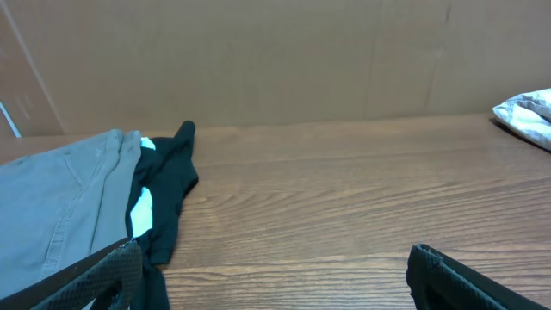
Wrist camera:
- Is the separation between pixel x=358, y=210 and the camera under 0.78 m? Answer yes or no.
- Yes
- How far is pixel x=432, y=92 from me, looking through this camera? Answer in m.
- It's roughly 0.623 m from the lens.
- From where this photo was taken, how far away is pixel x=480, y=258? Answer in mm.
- I'd say 296 mm.
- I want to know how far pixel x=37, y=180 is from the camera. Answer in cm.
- Its depth is about 38.5 cm.
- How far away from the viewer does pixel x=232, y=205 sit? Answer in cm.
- Estimated at 38.6 cm.
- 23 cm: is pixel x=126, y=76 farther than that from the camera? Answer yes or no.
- Yes
